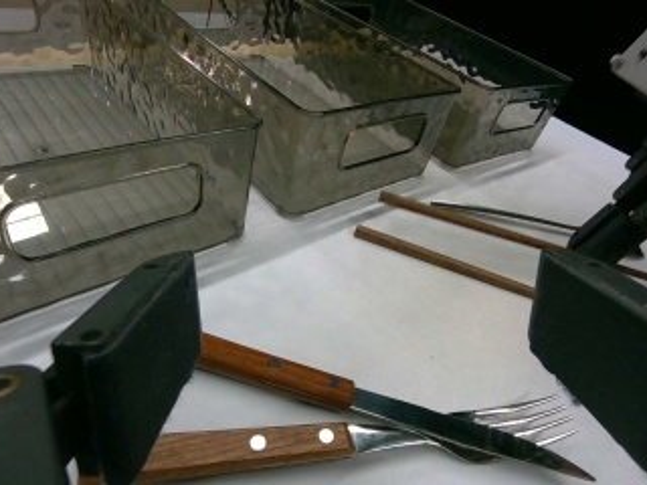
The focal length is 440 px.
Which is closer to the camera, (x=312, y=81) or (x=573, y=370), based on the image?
(x=573, y=370)

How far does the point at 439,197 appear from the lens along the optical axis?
35.3cm

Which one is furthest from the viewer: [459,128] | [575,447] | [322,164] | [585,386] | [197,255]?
[459,128]

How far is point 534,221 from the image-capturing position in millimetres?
354

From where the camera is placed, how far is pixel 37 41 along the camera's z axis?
0.358m

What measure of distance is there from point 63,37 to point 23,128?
11.4 centimetres

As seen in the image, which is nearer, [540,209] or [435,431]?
[435,431]

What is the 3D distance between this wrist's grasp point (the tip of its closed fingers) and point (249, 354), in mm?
101

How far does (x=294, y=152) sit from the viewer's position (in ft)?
0.849

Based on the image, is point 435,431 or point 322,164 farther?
point 322,164

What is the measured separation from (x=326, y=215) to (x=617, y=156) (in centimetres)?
40.9

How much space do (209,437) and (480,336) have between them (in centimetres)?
15.7

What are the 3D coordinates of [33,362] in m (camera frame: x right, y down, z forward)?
(-0.120, 0.050, 0.183)

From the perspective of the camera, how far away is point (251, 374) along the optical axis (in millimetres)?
190

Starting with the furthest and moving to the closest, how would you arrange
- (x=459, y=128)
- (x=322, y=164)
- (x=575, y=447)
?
(x=459, y=128)
(x=322, y=164)
(x=575, y=447)

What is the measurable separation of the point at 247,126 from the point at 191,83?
72 mm

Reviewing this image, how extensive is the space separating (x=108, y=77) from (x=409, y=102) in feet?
0.818

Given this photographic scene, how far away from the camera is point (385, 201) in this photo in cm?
32.3

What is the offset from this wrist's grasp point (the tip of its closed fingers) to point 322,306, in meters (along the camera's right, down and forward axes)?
(-0.012, 0.027, 0.127)

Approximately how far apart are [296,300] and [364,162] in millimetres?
118

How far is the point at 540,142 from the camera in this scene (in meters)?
0.487

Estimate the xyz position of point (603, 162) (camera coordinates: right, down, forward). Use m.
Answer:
(0.314, -0.090, 0.483)

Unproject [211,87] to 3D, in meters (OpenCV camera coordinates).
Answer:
(-0.062, -0.086, 0.245)

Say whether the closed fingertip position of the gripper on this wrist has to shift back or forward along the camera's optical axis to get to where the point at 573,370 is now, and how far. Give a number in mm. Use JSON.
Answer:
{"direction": "back", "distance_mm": 32}

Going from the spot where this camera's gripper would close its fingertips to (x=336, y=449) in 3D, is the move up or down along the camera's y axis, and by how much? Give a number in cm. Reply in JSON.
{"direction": "down", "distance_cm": 7.3}

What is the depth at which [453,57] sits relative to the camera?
0.520 m

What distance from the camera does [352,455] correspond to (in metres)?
0.172
